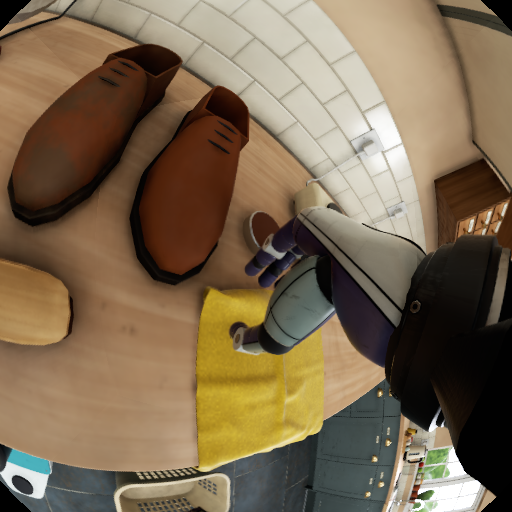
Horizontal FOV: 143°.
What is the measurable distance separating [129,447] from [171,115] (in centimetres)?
38.8

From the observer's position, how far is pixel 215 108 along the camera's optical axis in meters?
0.260

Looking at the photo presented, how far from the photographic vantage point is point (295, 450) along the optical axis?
122.9 cm

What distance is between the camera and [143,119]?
0.197m

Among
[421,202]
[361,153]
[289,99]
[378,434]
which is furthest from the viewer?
[378,434]

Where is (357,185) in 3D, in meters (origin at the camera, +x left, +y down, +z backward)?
(-0.341, -0.237, -0.605)

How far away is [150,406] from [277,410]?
15.6 centimetres

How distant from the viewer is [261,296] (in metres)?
0.236

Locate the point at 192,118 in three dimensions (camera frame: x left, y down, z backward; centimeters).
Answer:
(6.8, -14.6, -17.7)

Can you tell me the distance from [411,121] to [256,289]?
1.981 ft

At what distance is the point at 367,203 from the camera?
0.674m

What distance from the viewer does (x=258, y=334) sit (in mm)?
107

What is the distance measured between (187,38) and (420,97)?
1.880 feet

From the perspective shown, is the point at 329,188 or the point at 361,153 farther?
the point at 329,188

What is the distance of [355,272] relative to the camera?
63 mm

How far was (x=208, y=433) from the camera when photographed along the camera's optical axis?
137mm

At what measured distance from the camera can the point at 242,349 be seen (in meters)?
0.125

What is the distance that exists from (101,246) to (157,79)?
17.6cm

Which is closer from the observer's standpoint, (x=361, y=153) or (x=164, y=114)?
(x=164, y=114)

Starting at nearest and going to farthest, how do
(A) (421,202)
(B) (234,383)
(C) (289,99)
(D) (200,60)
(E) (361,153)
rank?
(B) (234,383) < (D) (200,60) < (C) (289,99) < (E) (361,153) < (A) (421,202)

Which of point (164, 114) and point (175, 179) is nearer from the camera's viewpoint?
point (175, 179)

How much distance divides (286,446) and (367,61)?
88.34 inches

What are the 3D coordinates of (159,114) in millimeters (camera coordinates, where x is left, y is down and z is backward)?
(136, -200, -219)
